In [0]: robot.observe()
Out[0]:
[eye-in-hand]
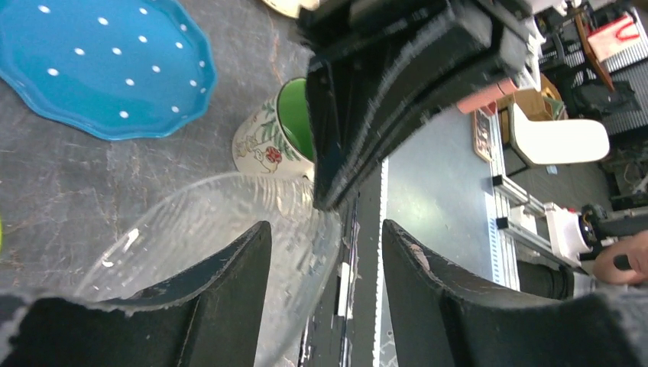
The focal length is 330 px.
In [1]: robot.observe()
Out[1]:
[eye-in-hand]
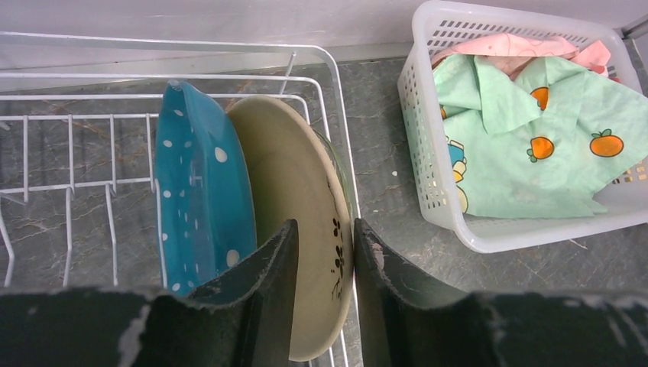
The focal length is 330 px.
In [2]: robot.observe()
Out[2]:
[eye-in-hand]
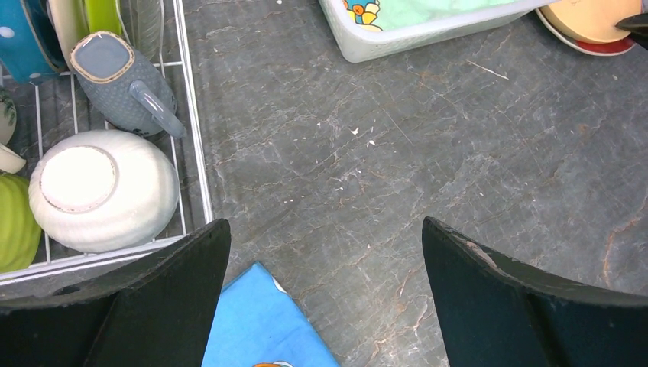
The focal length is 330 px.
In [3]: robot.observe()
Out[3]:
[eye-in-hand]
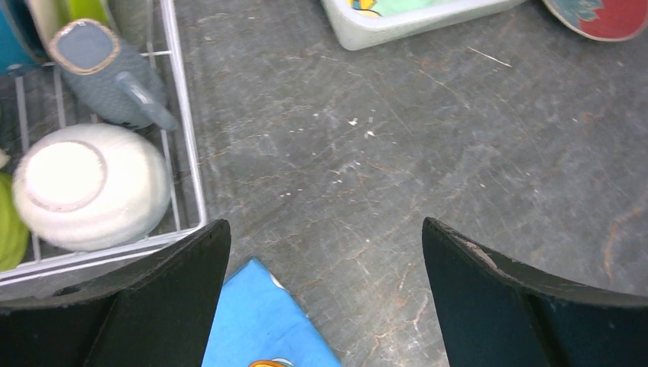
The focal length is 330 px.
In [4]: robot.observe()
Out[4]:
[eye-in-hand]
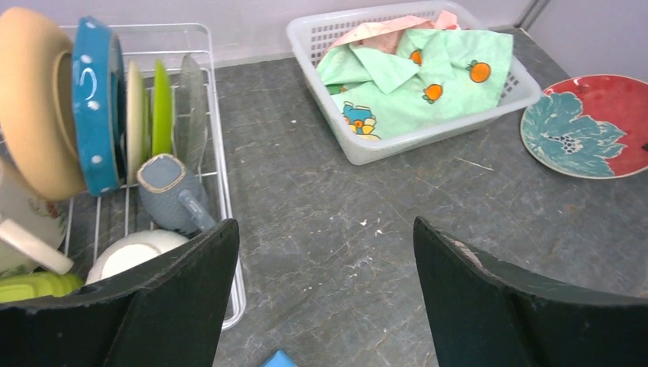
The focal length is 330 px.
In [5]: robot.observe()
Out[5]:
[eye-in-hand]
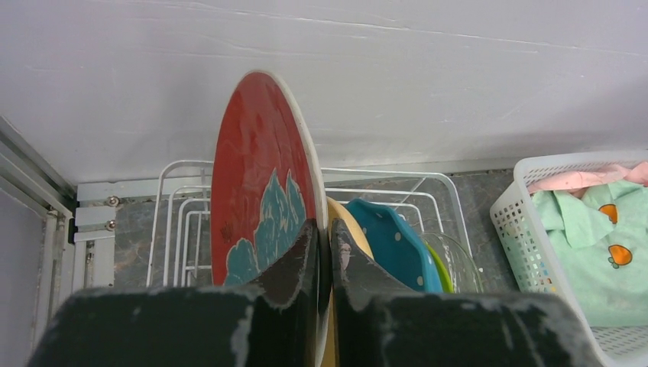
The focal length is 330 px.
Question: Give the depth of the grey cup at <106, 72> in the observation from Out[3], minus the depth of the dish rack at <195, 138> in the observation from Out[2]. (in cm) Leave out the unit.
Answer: -6.7

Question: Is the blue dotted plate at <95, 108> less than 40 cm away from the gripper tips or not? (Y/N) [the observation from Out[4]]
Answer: Y.

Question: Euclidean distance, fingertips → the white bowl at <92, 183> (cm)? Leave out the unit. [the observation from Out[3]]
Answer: 20.5

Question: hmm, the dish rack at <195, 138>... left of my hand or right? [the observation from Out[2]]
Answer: left

